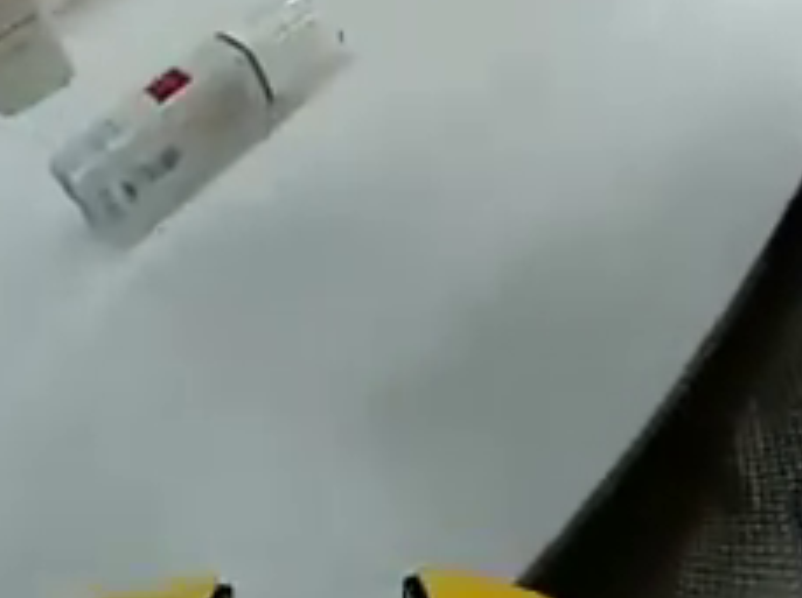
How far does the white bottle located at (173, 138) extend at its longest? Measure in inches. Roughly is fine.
About 5 in.
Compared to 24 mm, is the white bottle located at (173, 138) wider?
Yep.
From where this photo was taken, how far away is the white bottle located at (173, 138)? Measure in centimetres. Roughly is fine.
About 25 cm.
